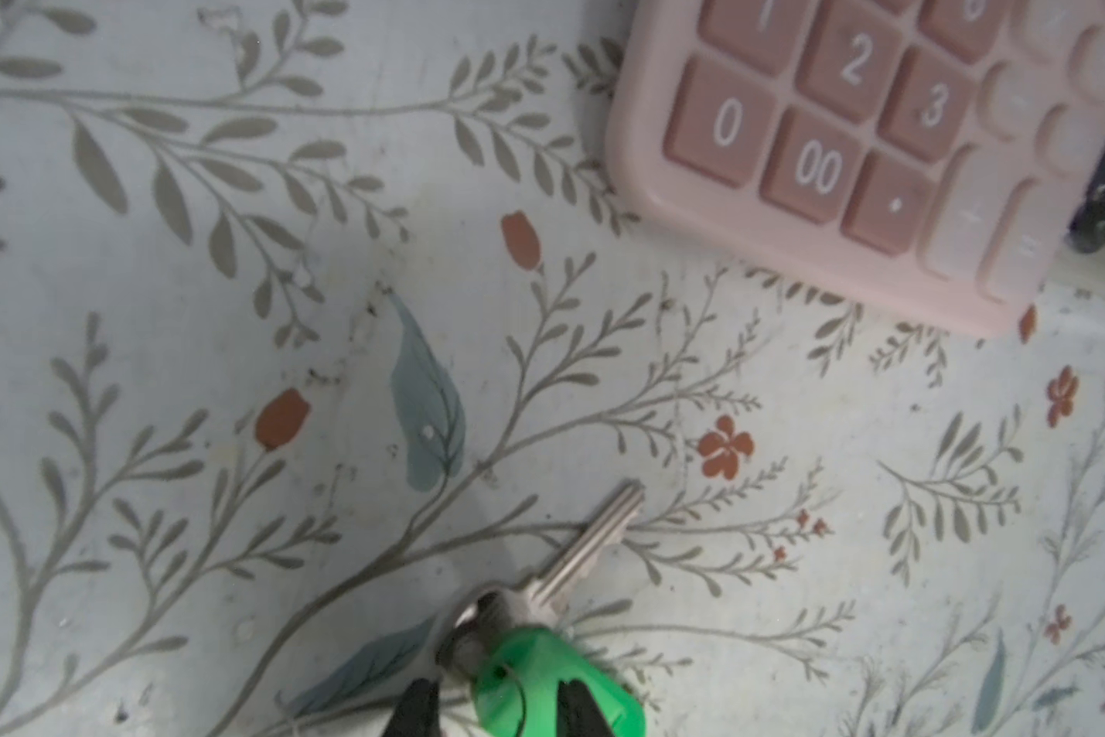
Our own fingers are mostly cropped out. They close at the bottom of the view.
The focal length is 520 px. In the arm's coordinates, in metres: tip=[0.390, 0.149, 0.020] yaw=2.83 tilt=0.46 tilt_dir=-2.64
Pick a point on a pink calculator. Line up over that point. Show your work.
Pink calculator: pixel (870, 121)
Where the gripper would land: (494, 708)
Offset right in the picture ≈ 0.072 m
Offset up in the picture ≈ 0.100 m
Picture right, in the arm's axes = (cos(yaw), sin(yaw)) = (cos(2.83), sin(2.83)) = (-0.952, 0.307)
Picture up, in the arm's axes = (-sin(yaw), cos(yaw)) = (-0.307, -0.952)
Move = offset right × picture right + offset up × picture up = 0.072 × (-0.952, 0.307) + 0.100 × (-0.307, -0.952) = (-0.099, -0.073) m
New position = tip + move = (0.390, 0.149) + (-0.099, -0.073) = (0.291, 0.076) m
Length of the move = √((-0.099)² + (-0.073)²) = 0.123 m
Already lined up (within 0.02 m)? 0.123 ≥ 0.02, so no
